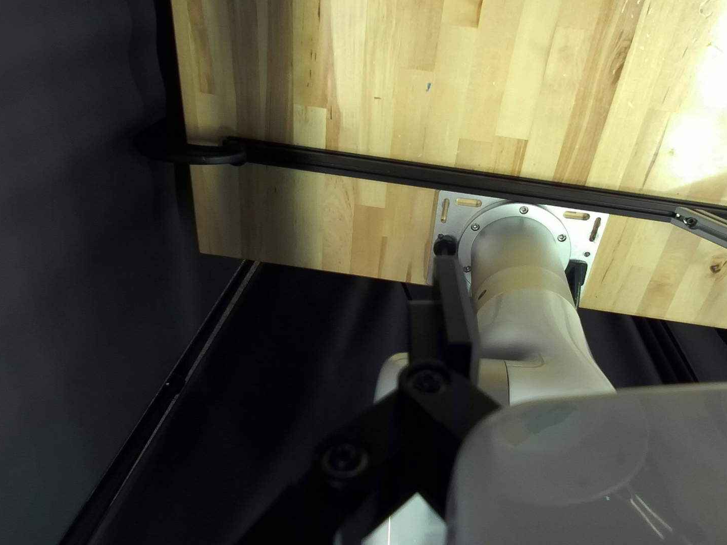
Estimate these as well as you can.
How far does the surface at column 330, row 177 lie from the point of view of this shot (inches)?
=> The depth is 24in.
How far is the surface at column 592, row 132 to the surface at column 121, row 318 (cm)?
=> About 57cm apart.
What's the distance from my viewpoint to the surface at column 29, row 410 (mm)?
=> It's about 538mm away.
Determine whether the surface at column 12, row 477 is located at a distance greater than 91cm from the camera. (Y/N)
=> N
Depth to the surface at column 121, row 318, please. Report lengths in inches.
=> Approximately 26in.
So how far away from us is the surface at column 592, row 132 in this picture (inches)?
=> Somewhere near 21in.
